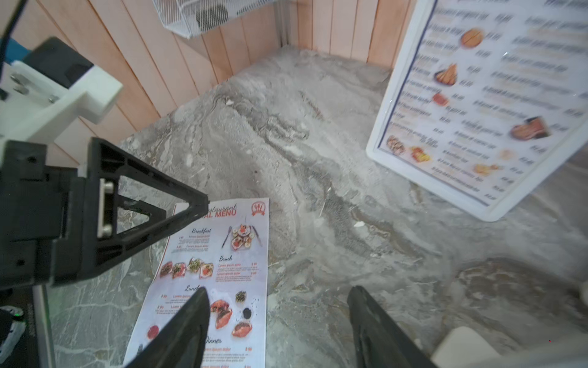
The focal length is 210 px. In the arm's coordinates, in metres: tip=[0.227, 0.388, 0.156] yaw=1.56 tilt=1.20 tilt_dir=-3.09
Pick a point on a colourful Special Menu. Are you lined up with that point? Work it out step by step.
Colourful Special Menu: pixel (215, 254)
Going straight down, the gripper lands at: (305, 340)
Offset right in the image ≈ -0.109 m
Offset up in the image ≈ 0.084 m
Image right, in the arm's axes = (cos(yaw), sin(yaw)) = (cos(1.56), sin(1.56)) = (0.011, 1.000)
Image up, in the arm's axes = (-sin(yaw), cos(yaw)) = (-1.000, 0.011)
Move = offset right × image right + offset up × image up = -0.109 × (0.011, 1.000) + 0.084 × (-1.000, 0.011) = (-0.085, -0.108) m
Target = tip + move = (0.227, 0.388) + (-0.085, -0.108) = (0.142, 0.280) m
Length of the move = √((-0.085)² + (-0.108)²) = 0.137 m
Lined up (within 0.02 m)? 0.137 ≥ 0.02, so no
